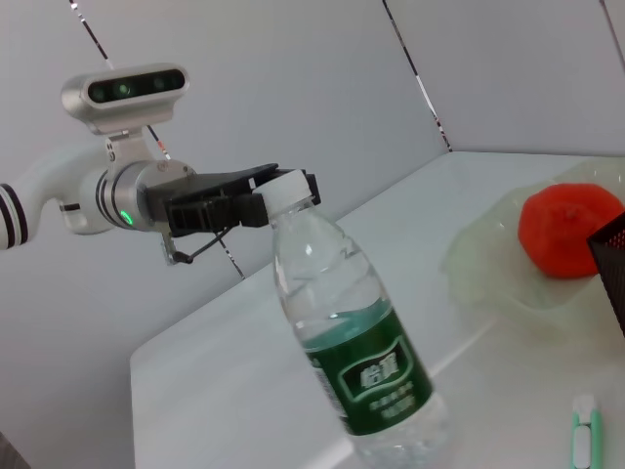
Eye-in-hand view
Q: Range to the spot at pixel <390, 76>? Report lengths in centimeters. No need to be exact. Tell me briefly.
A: Seen from the camera, the spot at pixel <390, 76> lies at a depth of 95 centimeters.
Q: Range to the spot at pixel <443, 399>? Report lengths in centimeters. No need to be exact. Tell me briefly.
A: Seen from the camera, the spot at pixel <443, 399> lies at a depth of 44 centimeters.
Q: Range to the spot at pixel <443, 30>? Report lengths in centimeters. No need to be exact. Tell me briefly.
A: Seen from the camera, the spot at pixel <443, 30> lies at a depth of 82 centimeters.
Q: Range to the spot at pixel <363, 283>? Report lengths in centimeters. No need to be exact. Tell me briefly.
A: Seen from the camera, the spot at pixel <363, 283> lies at a depth of 34 centimeters.
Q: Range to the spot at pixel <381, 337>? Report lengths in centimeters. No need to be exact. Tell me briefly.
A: Seen from the camera, the spot at pixel <381, 337> lies at a depth of 34 centimeters.
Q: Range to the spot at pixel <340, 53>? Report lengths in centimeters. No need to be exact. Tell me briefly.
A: Seen from the camera, the spot at pixel <340, 53> lies at a depth of 92 centimeters.
